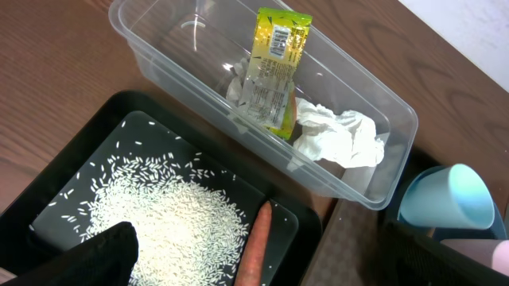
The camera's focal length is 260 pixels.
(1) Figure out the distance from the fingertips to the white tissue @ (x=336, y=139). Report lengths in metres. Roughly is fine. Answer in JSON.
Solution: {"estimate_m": 0.23}
